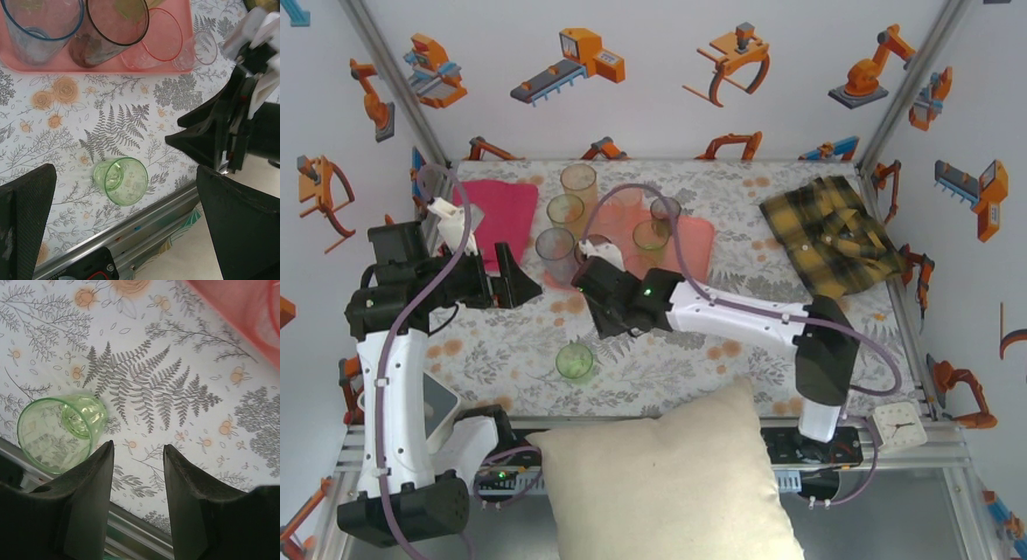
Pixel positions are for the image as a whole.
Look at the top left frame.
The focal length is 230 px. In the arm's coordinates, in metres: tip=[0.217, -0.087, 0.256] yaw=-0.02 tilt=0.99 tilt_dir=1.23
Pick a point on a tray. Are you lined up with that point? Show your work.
Tray: at (68, 66)
Where the gripper would land, going straight down: (61, 158)
Error right in the image ≈ 0.009 m
Error up in the image ≈ 0.152 m
Image right, in the arm's axes = (cos(yaw), sin(yaw)) = (cos(-0.02), sin(-0.02)) = (1.000, -0.020)
Image up, in the arm's axes = (-sin(yaw), cos(yaw)) = (0.020, 1.000)
Move = error right × image right + error up × image up = 0.009 × (1.000, -0.020) + 0.152 × (0.020, 1.000) = (0.012, 0.152) m
New position = tip + move = (0.217, -0.087) + (0.012, 0.152) = (0.229, 0.065) m
Length of the move = √(0.012² + 0.152²) = 0.152 m
Lined up (within 0.02 m)? 0.152 ≥ 0.02, so no
